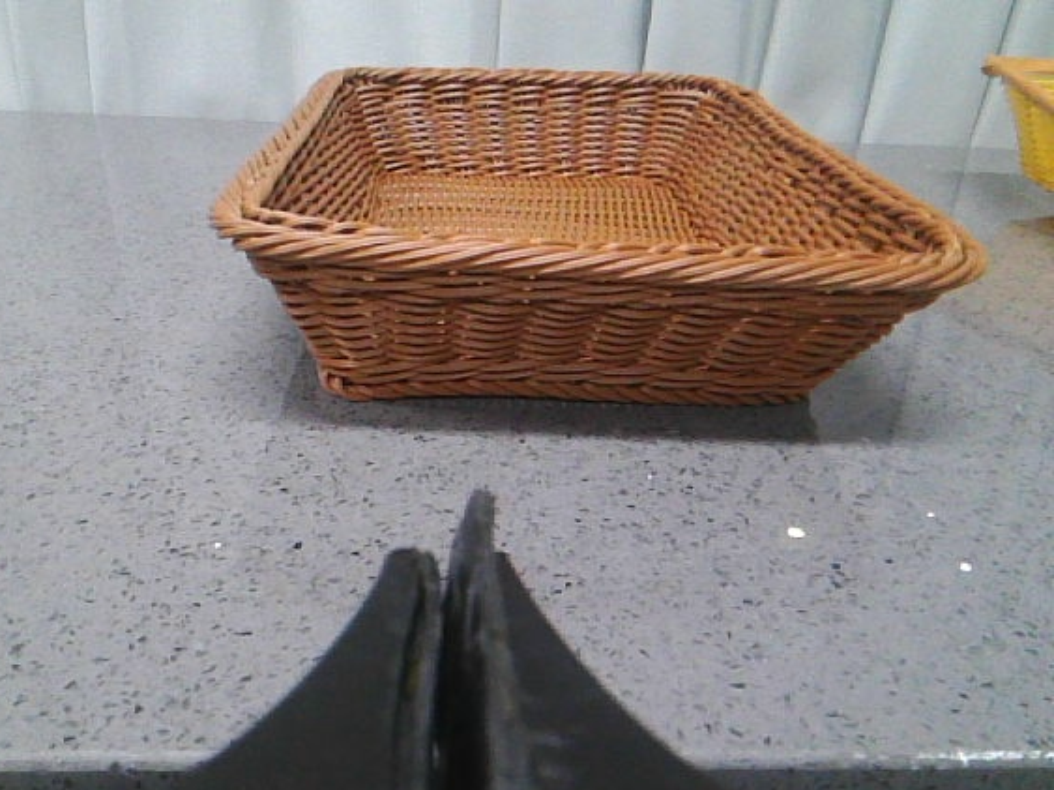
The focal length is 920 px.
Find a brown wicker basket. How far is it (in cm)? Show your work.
Pixel: (586, 263)
Edges: (217, 231), (977, 242)
Apparent size = √((977 − 217)² + (242 − 231)²) = 760 px
True size ≈ 23.6 cm
Depth = focal length × true size ÷ apparent size = 920 × 23.6 ÷ 760 = 28.6 cm
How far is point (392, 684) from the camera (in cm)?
7.5
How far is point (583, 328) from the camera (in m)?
0.290
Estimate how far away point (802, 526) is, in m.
0.267
